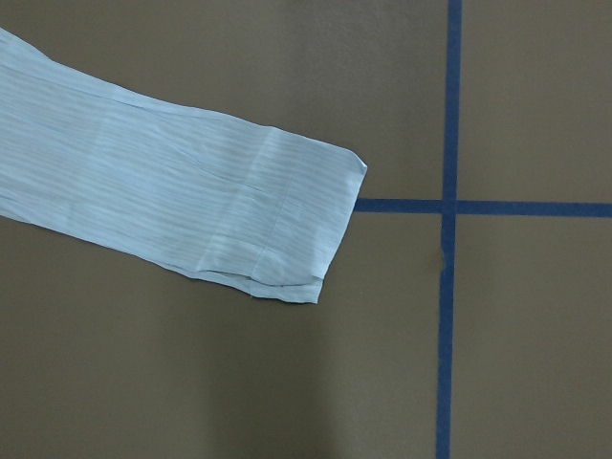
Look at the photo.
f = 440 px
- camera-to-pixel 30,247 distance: 33.3 centimeters
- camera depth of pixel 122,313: 32.6 centimeters
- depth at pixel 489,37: 31.4 centimeters
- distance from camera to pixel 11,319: 33.1 centimeters
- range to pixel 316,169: 31.4 centimeters
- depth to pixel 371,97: 31.8 centimeters
